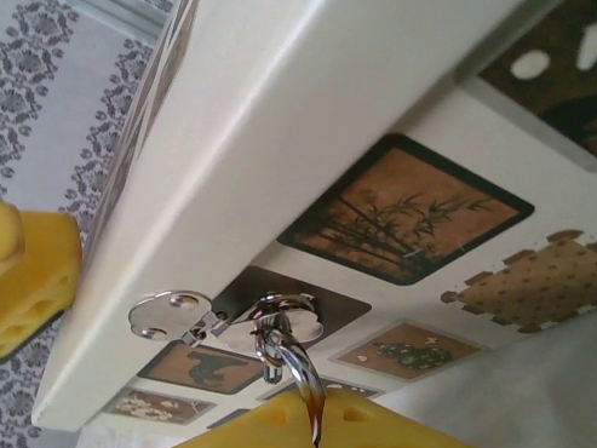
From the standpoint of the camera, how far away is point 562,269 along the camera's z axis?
0.081 m

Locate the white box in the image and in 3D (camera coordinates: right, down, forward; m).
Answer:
[321, 99], at (0.003, -0.013, 0.052)

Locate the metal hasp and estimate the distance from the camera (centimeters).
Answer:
(182,311), 8.8 centimeters

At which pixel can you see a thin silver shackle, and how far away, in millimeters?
(299, 368), 86 millimeters

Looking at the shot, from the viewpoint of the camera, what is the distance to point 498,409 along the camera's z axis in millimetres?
105

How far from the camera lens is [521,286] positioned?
0.087 metres

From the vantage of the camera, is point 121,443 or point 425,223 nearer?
point 425,223

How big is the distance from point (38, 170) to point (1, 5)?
22.0 cm

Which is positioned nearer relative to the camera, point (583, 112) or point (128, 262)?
point (583, 112)

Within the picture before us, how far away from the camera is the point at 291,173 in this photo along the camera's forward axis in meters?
0.060

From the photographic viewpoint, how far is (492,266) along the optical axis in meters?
0.082

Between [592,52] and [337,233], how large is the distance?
41mm

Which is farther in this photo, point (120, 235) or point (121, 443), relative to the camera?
point (121, 443)

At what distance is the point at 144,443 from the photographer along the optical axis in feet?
1.062

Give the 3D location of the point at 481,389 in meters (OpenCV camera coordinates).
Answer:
(0.044, 0.040, 0.111)

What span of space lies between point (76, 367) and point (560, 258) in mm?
107

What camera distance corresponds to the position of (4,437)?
22.35 inches

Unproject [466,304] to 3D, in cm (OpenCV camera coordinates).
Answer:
(3.3, 1.6, 9.2)

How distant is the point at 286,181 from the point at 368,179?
0.012 metres

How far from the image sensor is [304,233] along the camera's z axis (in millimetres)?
76
